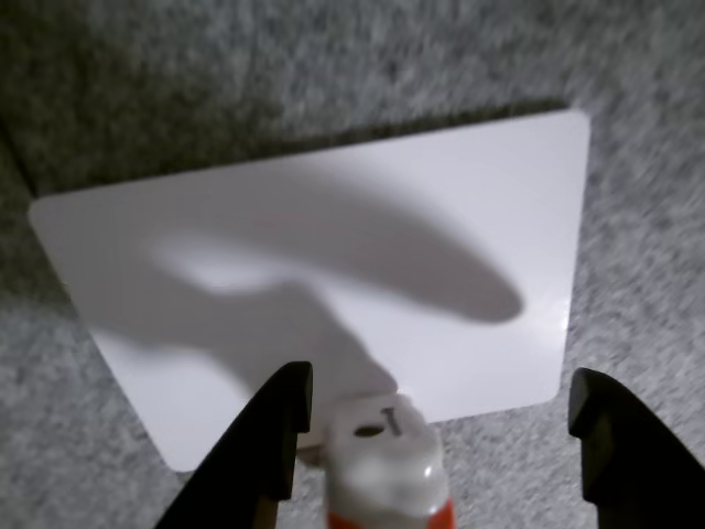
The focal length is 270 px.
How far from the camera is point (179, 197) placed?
8.6 centimetres

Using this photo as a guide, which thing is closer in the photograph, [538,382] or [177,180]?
[177,180]

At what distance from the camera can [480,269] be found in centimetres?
10.0

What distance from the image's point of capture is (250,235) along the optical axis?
91mm

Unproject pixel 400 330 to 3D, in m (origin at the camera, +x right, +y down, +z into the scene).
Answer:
(0.023, 0.027, 0.109)

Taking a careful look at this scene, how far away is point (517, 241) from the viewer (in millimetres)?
96

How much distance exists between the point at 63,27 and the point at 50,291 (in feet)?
0.279

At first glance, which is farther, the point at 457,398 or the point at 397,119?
the point at 457,398

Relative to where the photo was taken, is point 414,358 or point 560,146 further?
point 414,358

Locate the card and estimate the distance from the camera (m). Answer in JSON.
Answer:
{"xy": [332, 254], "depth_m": 0.096}

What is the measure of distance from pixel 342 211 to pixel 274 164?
25mm

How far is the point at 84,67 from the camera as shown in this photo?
73 millimetres

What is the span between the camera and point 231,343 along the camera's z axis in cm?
10.9

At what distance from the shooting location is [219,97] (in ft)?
0.255

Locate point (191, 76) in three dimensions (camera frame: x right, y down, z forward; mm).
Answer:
(-43, -53, 75)

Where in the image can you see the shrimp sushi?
(384, 468)

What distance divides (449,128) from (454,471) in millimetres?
168

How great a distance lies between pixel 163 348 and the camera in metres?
0.108
